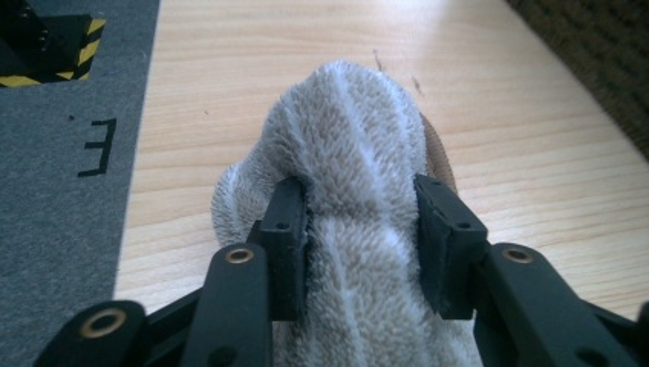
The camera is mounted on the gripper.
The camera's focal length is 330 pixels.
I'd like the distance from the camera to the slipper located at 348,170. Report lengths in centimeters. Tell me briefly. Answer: In camera coordinates, the slipper located at 348,170 has a depth of 8.8 cm.
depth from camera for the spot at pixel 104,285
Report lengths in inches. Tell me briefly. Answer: Seen from the camera, the spot at pixel 104,285 lies at a depth of 28.0 in.
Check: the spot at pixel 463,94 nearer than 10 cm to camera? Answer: no
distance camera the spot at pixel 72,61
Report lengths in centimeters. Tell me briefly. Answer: From the viewpoint of this photo, the spot at pixel 72,61 is 105.3 cm away.
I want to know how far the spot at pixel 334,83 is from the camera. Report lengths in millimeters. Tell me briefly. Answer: The camera is separated from the spot at pixel 334,83 by 91 mm.
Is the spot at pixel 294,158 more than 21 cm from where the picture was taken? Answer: no
